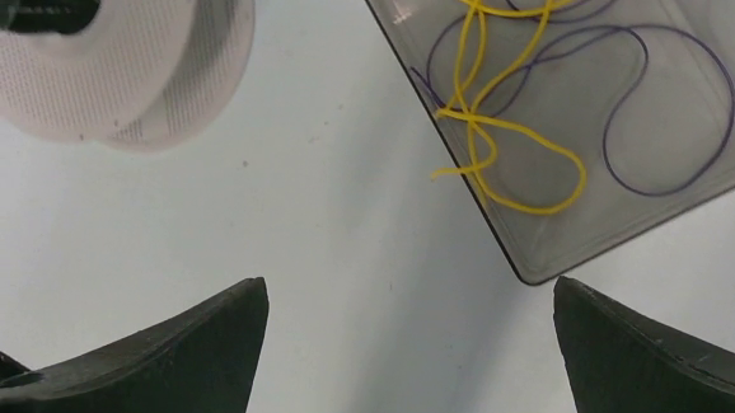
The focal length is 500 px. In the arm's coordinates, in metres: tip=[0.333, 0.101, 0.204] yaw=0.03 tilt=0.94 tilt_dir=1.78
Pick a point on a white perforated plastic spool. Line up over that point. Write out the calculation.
White perforated plastic spool: at (205, 83)
Going straight down, the gripper lands at: (481, 263)
Gap right in the image ≈ -0.208 m
Gap up in the image ≈ 0.138 m
Image right, in the arm's axes = (cos(yaw), sin(yaw)) = (cos(0.03), sin(0.03)) = (1.000, 0.030)
Image up, in the arm's axes = (-sin(yaw), cos(yaw)) = (-0.030, 1.000)
Move = gap right × image right + gap up × image up = -0.208 × (1.000, 0.030) + 0.138 × (-0.030, 1.000) = (-0.212, 0.132) m
New position = tip + move = (0.333, 0.101) + (-0.212, 0.132) = (0.121, 0.233) m
Distance to move = √((-0.212)² + 0.132²) = 0.250 m
Already lined up (within 0.02 m)? 0.250 ≥ 0.02, so no
